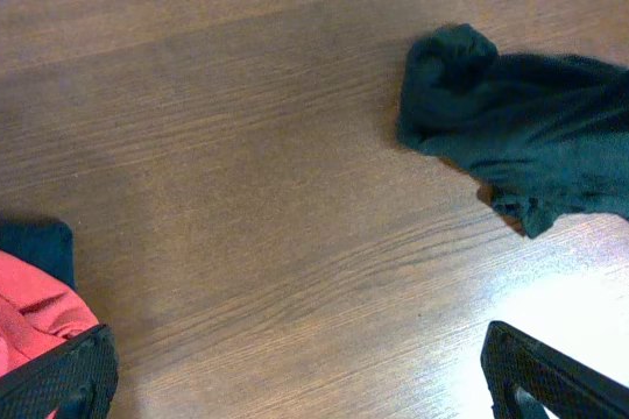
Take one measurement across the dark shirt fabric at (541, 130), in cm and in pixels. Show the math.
Physical size ≈ 17.8 cm
Endpoints: (530, 237), (549, 57)
Size in pixels = √((549 - 530)² + (237 - 57)²) = 181 px
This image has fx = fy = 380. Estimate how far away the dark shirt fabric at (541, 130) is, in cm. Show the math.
Distance = focal length · physical size / size in pixels = 380 · 17.8 / 181 = 37.4 cm
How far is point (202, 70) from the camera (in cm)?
34.0
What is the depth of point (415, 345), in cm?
34.0
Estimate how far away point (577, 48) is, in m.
0.400
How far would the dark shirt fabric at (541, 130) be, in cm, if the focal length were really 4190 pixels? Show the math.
Distance = focal length · physical size / size in pixels = 4190 · 17.8 / 181 = 412.1 cm
